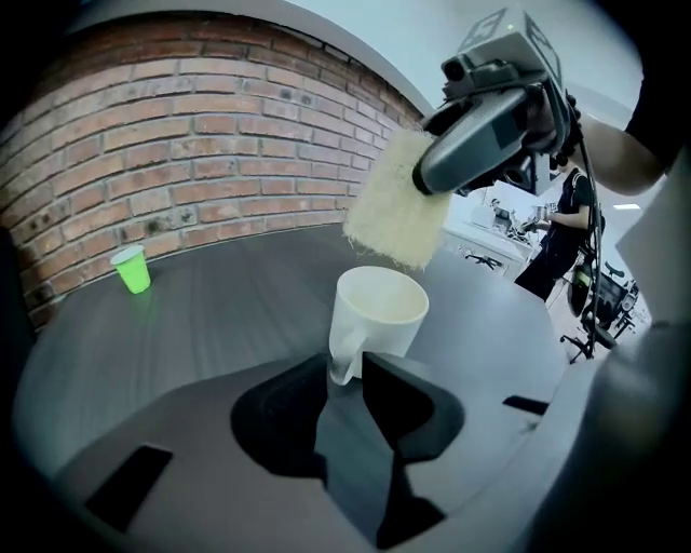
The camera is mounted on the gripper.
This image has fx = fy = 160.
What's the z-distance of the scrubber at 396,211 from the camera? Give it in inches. 3.7 in.
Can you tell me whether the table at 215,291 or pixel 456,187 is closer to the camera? Pixel 456,187.
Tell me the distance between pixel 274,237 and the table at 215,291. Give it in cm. 30.6 cm.
